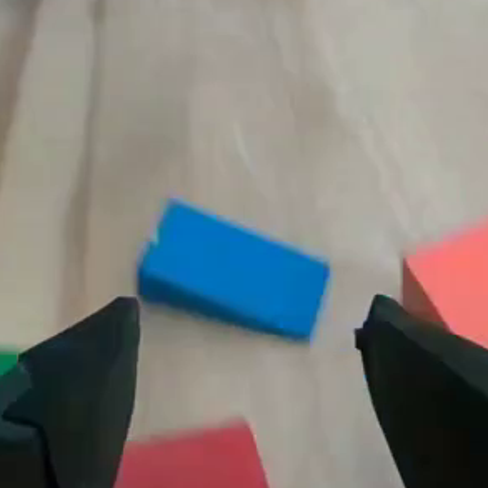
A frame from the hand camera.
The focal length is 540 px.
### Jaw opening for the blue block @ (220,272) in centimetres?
3.0 cm.

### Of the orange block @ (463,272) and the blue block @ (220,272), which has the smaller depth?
The orange block.

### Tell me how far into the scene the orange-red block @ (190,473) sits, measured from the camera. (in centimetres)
13.9 cm.

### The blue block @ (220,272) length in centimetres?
5.8 cm.

